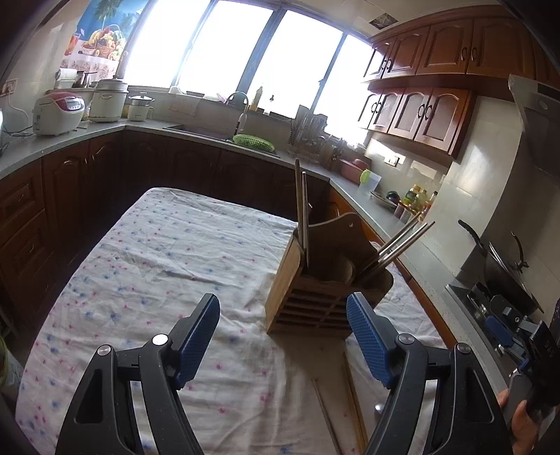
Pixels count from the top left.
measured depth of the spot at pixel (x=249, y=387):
0.2m
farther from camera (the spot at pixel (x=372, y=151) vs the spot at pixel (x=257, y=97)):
The spot at pixel (x=372, y=151)
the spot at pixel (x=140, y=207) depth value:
0.4m
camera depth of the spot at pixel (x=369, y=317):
0.1m
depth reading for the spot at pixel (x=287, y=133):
1.6m
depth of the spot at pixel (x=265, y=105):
1.6m
